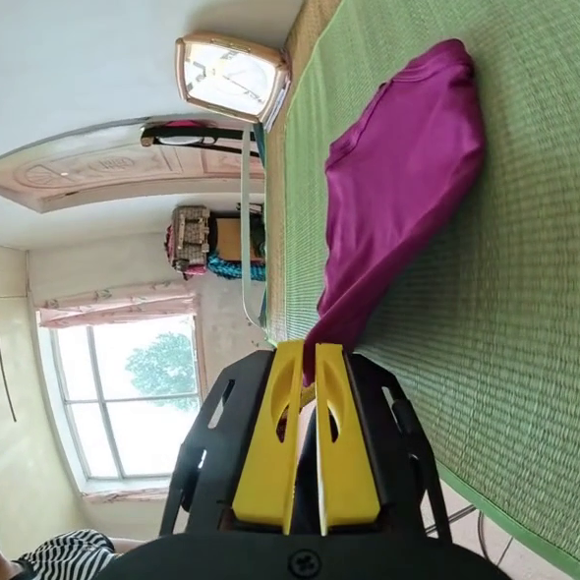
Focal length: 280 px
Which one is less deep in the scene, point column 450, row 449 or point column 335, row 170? point column 450, row 449
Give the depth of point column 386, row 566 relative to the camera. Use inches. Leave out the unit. 1.2
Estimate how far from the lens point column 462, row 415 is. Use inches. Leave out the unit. 6.1
